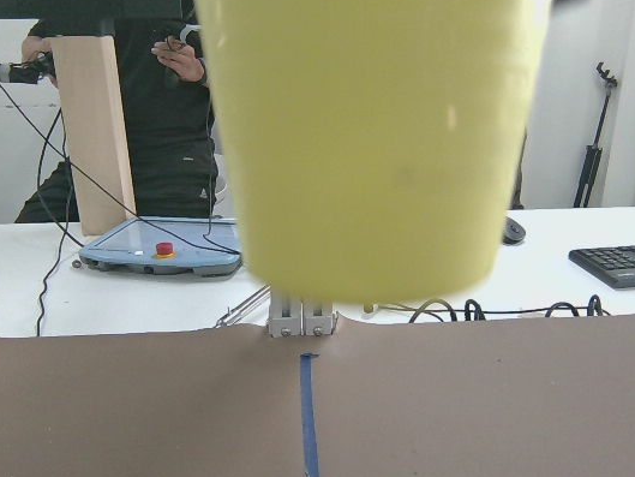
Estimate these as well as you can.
Q1. I'm checking: point (6, 344) further than 0.45 metres from the camera? (yes/no)
A1. yes

Q2. Could you check which is nearer to the camera, point (75, 58) or point (245, 428)?
A2. Closer: point (245, 428)

Q3. What's the camera's distance to point (591, 473)? Roughly is fine.
A3. Roughly 0.40 metres.

Q4. Find the distance between point (75, 58) and point (107, 195). Roughly is fine.
A4. approx 0.27 metres

Q5. For this image, is point (64, 303) less than 0.5 metres away from the camera? (yes/no)
A5. no

Q6. Estimate, in the real 3D scene, the distance from point (79, 5) to point (245, 428). Roughly is fine.
A6. About 0.90 metres apart.

